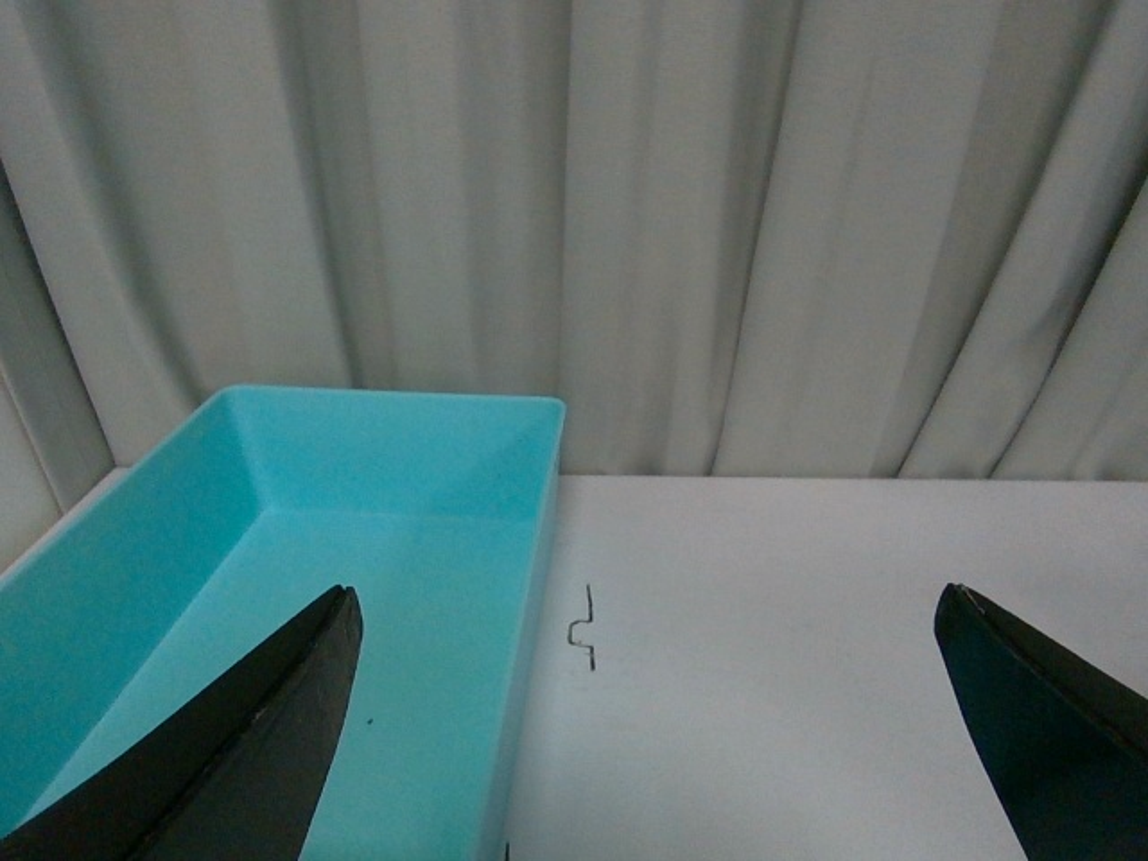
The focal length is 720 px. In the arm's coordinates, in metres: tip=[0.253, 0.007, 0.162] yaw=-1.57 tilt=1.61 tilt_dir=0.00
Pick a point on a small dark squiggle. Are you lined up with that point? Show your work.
Small dark squiggle: pixel (591, 652)
Where the gripper would land, going straight down: below the image
Gap right in the image ≈ 0.009 m
Gap up in the image ≈ 0.243 m
Image right, in the arm's axes = (cos(yaw), sin(yaw)) = (cos(-1.57), sin(-1.57)) = (0.001, -1.000)
Image up, in the arm's axes = (-sin(yaw), cos(yaw)) = (1.000, 0.001)
Move = gap right × image right + gap up × image up = 0.009 × (0.001, -1.000) + 0.243 × (1.000, 0.001) = (0.243, -0.009) m
New position = tip + move = (0.253, 0.007) + (0.243, -0.009) = (0.496, -0.002) m
Distance to move = √(0.243² + (-0.009)²) = 0.243 m
Lined up (within 0.02 m)? 0.243 ≥ 0.02, so no
